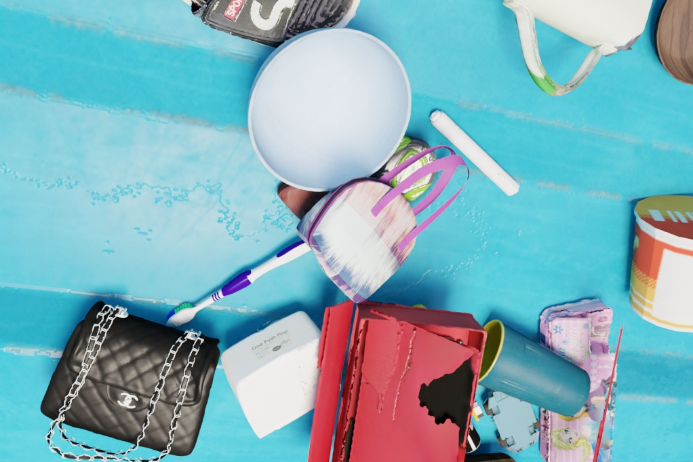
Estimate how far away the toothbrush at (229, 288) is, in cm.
64.6
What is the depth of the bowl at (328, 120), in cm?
57.8
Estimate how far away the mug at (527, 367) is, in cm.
71.6
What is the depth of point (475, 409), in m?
0.722
